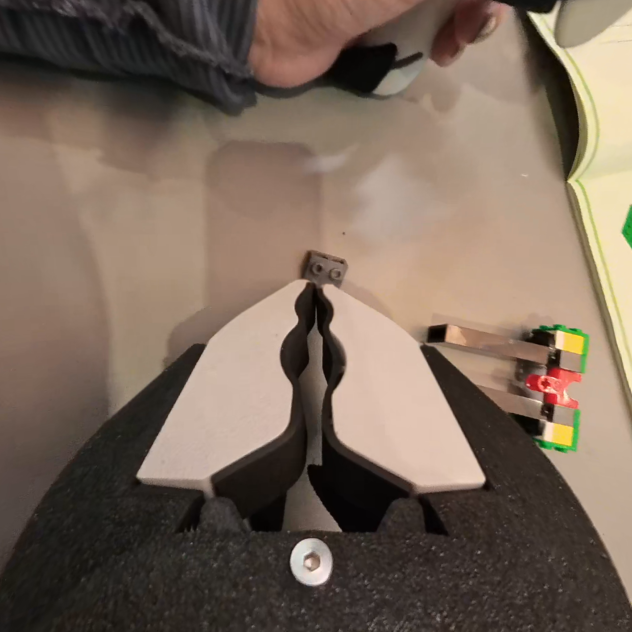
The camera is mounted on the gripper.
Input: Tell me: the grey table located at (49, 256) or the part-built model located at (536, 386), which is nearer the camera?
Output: grey table
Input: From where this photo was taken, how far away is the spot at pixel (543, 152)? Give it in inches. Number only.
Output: 7.4
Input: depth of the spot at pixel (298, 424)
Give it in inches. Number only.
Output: 2.9
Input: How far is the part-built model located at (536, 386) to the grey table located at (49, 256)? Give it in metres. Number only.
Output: 0.204
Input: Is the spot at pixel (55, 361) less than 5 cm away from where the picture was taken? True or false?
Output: False.
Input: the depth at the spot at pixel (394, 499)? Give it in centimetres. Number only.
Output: 6.5
